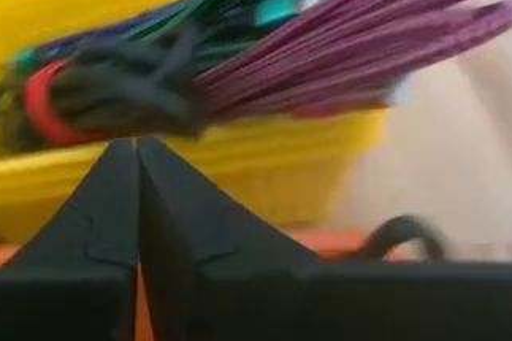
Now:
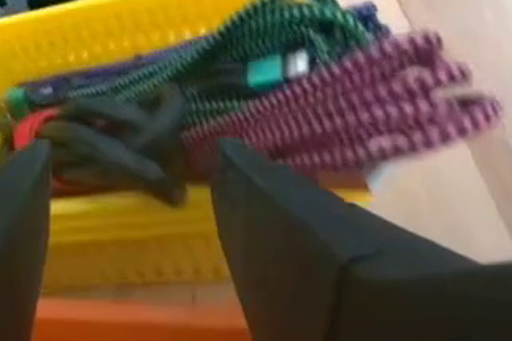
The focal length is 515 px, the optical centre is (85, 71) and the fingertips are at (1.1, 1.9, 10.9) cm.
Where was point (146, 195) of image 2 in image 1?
[165, 133]
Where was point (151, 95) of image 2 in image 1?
[165, 34]
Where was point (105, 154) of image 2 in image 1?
[123, 92]
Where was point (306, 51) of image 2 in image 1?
out of view
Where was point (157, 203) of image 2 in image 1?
[176, 139]
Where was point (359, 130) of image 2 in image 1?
[374, 49]
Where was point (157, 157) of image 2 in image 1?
[178, 88]
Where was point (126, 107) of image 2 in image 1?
[139, 47]
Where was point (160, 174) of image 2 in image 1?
[182, 104]
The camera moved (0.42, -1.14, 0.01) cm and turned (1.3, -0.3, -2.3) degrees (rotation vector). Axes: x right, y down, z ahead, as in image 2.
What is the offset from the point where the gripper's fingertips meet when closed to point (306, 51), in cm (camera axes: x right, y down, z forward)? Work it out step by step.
In image 1: out of view, so can't triangulate
Depth: about 13.3 cm
Right of the camera = (x - centre x) * depth / focal length = (306 - 85) * 13.3 / 515 = 5.7 cm
Down from the camera = (y - centre y) * depth / focal length = (51 - 71) * 13.3 / 515 = -0.5 cm
From the fingertips = (right, down, depth) - fingertips = (5.7, -0.5, 13.3) - (1.1, 1.9, 10.9) = (4.6, -2.4, 2.4) cm
Between the fingers? no
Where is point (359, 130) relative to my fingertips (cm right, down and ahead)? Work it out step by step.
In image 1: (374, 49)
Lens distortion: small
Corrected for the turn = (374, 49) rotated by (-1.3, 0.3, 2.3) degrees = (378, 72)
Shift in y = 72 - 130 = -58 px
Pixels from centre = 72 - 71 = 1 px
Depth = (focal length * move down - pixels from centre * move ahead) / shift = (515 * (-1.14) - 1 * 0.01) / (-58) = (-587.1 - 0.01) / (-58) = -587.11 / (-58) = 10.1 cm
Right of the camera = (x - centre x) * depth / focal length = (359 - 85) * 10.1 / 515 = 5.4 cm
Down from the camera = (y - centre y) * depth / focal length = (130 - 71) * 10.1 / 515 = 1.2 cm
From the fingertips = (right, down, depth) - fingertips = (5.4, 1.2, 10.1) - (1.1, 1.9, 10.9) = (4.3, -0.7, -0.8) cm
Between the fingers? maybe
